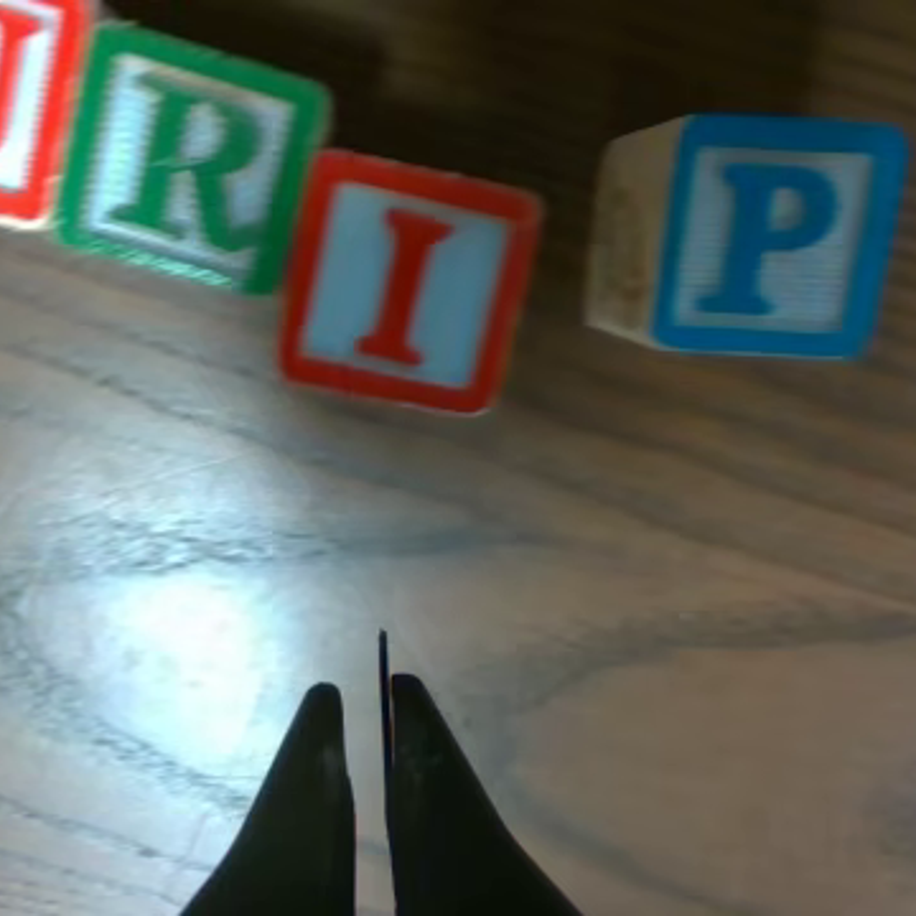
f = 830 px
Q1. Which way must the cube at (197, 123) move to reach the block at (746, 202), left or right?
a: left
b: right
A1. b

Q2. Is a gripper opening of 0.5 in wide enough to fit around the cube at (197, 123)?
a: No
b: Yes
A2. a

